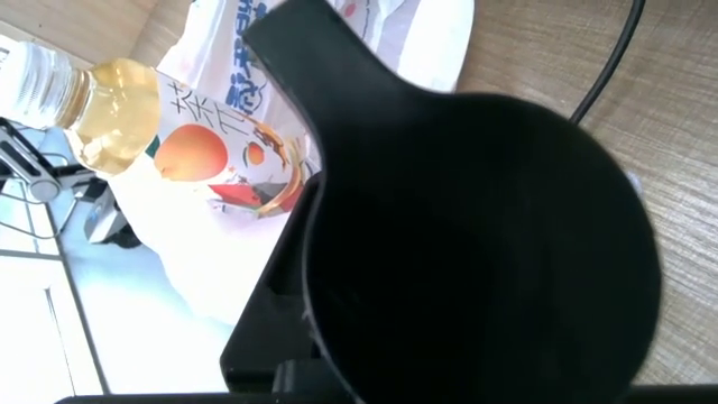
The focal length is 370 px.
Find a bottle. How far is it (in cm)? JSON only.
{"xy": [130, 116], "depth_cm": 19.4}
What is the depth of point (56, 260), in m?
2.169
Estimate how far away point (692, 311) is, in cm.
15.2
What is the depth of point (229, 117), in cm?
24.9
